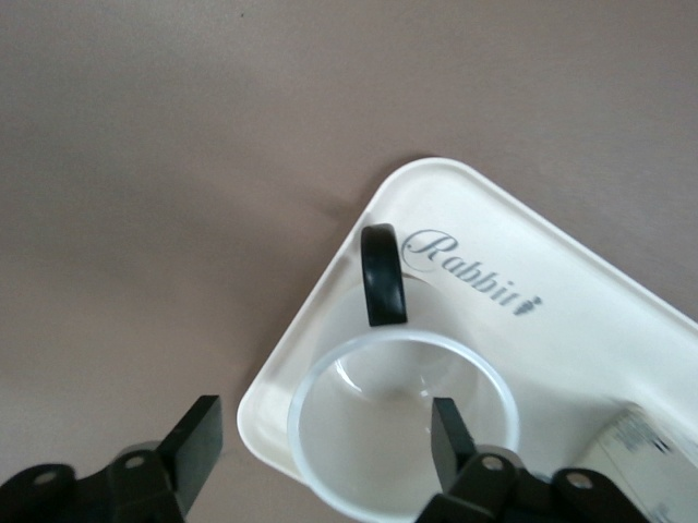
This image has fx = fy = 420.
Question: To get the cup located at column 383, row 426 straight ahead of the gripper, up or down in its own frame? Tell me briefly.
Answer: It's down.

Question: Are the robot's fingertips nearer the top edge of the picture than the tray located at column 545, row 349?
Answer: No.

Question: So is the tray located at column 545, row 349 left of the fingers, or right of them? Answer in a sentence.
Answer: To reach the tray located at column 545, row 349, the hand has to go right.

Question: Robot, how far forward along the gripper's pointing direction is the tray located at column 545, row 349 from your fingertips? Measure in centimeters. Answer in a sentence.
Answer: The gripper's remaining advance to be level with the tray located at column 545, row 349 is 9.1 cm.

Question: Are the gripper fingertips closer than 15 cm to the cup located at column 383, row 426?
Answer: yes

